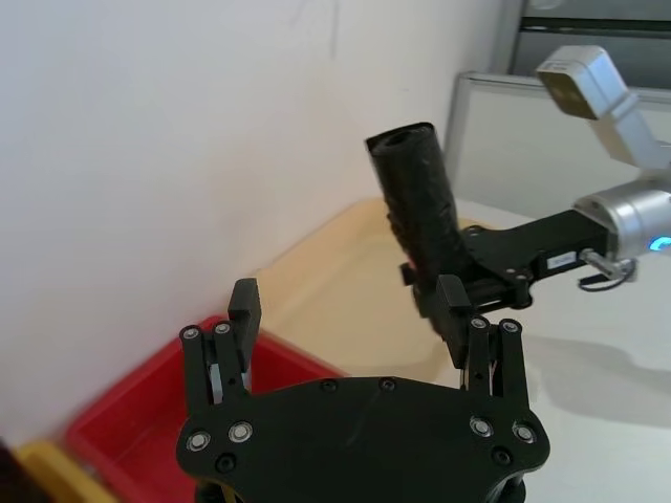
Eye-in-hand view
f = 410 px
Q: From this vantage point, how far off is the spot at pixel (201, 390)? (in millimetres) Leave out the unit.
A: 128
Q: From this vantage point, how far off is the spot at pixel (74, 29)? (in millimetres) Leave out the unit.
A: 266
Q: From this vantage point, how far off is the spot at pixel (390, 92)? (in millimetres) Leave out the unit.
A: 657
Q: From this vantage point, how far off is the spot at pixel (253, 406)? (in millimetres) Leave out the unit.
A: 110
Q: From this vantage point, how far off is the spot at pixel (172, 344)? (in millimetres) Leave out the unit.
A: 432
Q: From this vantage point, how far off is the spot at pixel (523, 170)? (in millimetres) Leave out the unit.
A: 892
